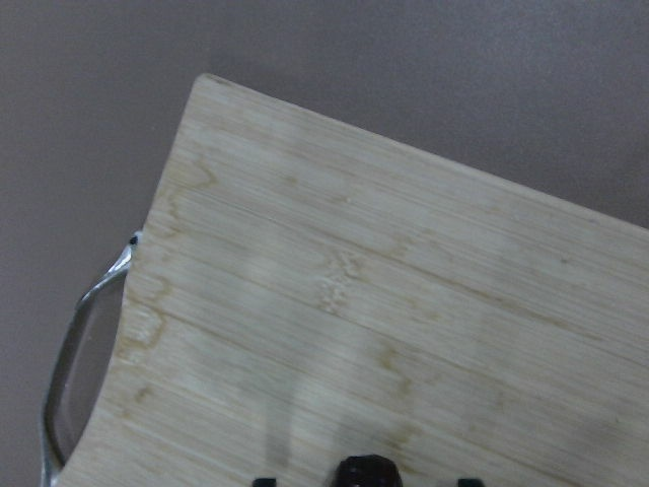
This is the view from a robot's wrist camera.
pixel (356,473) depth (from camera) - 15.5 centimetres.
3D dist pixel (356,473) to pixel (257,340) - 5.6 centimetres.
more distant of pixel (402,391) / pixel (95,183) - Pixel (95,183).
distance camera to pixel (320,463) - 16.6 centimetres.
pixel (257,340) distance from lens - 16.9 centimetres.
straight-line distance pixel (402,391) to pixel (457,69) - 11.8 centimetres.
pixel (287,163) depth value - 16.7 centimetres.
sensor-to-pixel (457,69) distance - 17.4 centimetres.
